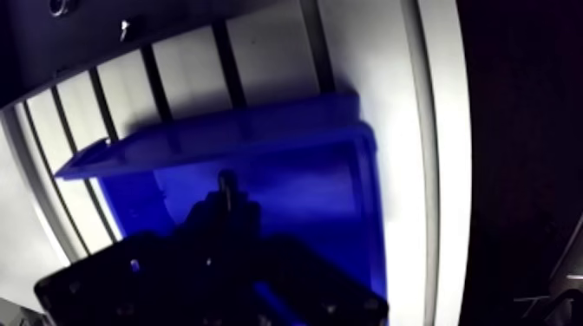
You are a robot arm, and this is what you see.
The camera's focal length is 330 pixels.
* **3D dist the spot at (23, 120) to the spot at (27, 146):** 2.7 centimetres
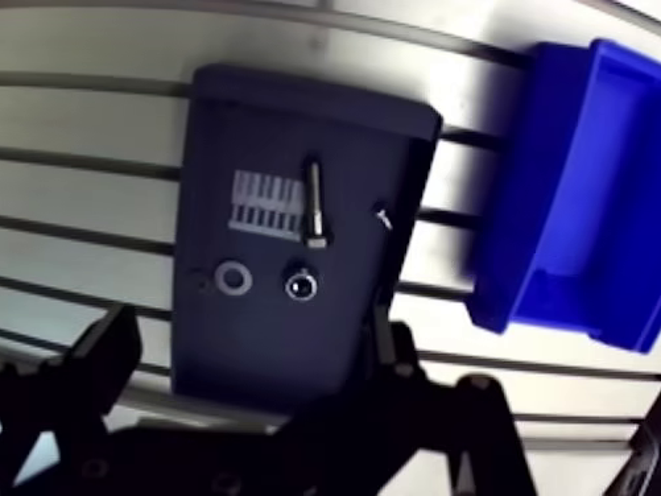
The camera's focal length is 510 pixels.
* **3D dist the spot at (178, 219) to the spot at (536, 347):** 25.4 centimetres
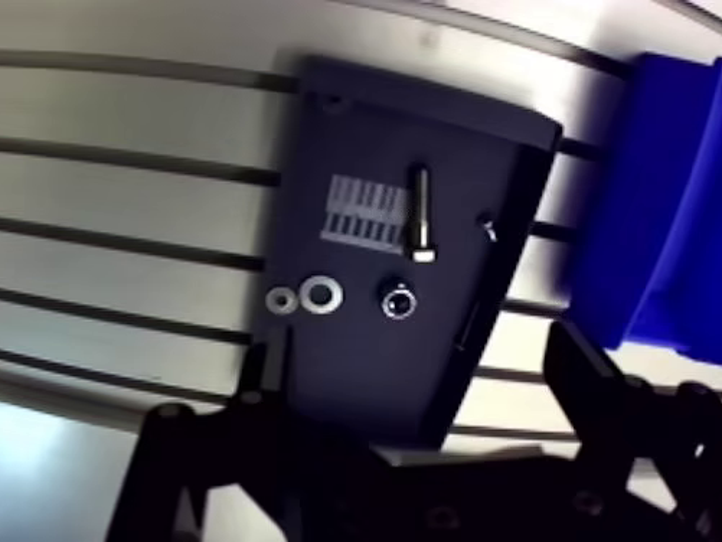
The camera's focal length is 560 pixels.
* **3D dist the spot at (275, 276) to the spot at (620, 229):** 18.6 centimetres
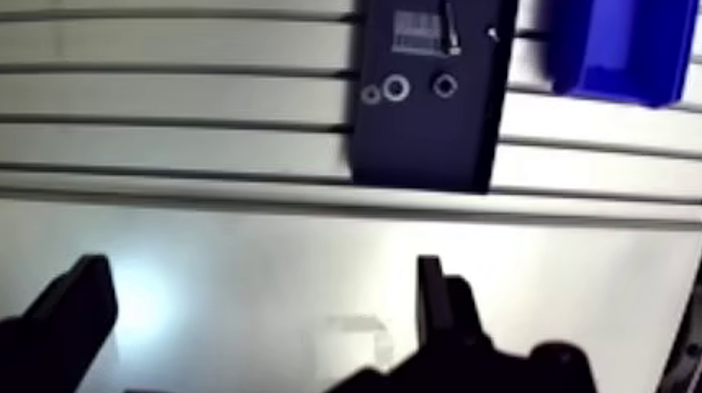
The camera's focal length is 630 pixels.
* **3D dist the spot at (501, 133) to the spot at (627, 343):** 29.4 centimetres
